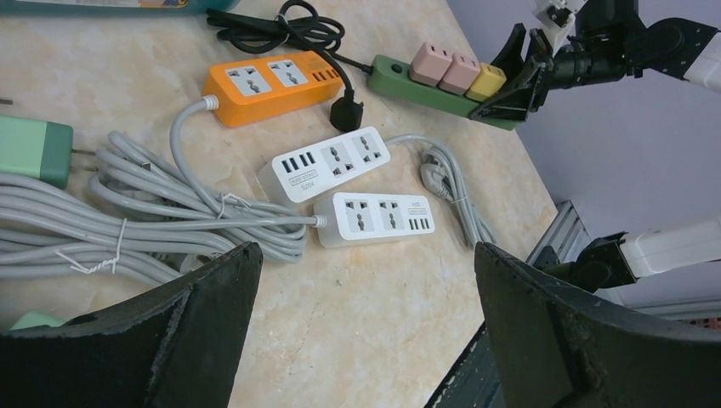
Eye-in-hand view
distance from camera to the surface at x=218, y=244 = 10.8 inches.
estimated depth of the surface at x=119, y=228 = 9.3 inches.
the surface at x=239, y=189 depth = 13.3 inches.
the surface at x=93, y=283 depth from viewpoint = 9.7 inches.
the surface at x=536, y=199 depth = 29.2 inches.
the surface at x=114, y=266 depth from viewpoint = 9.3 inches.
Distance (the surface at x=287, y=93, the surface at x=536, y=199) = 22.6 inches.
